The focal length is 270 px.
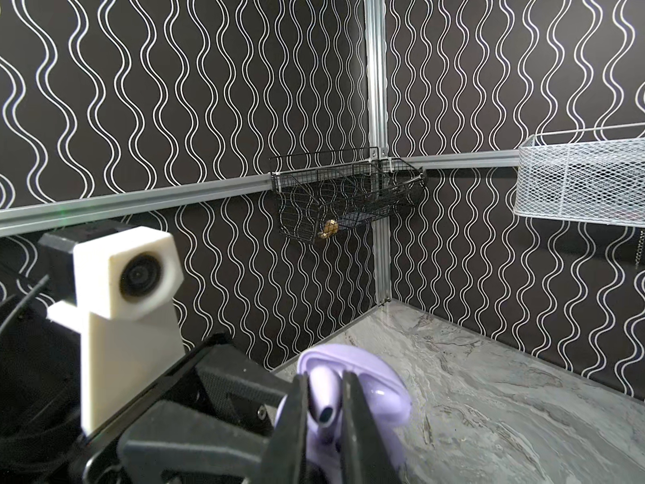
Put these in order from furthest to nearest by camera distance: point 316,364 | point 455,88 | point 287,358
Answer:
point 287,358, point 455,88, point 316,364

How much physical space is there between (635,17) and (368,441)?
673mm

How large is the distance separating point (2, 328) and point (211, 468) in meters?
0.130

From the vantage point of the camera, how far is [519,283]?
1.967ft

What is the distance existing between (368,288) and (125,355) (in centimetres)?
79.0

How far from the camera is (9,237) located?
0.358 metres

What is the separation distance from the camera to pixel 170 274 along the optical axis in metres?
0.128

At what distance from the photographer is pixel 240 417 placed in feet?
0.460

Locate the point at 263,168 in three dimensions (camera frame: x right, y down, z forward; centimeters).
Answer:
(-12.7, -14.7, 57.2)

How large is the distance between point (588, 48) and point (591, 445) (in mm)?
587

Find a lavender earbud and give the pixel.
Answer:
(324, 398)

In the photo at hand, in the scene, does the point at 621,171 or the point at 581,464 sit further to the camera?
the point at 581,464

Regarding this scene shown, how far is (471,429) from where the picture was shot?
445 mm

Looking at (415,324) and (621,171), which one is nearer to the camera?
(621,171)

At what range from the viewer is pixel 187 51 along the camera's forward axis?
0.446 m

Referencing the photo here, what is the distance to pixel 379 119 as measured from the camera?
749 mm

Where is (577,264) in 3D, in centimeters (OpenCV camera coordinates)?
(49.0, 4.0, 51.6)

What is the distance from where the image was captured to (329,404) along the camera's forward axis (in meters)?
0.085
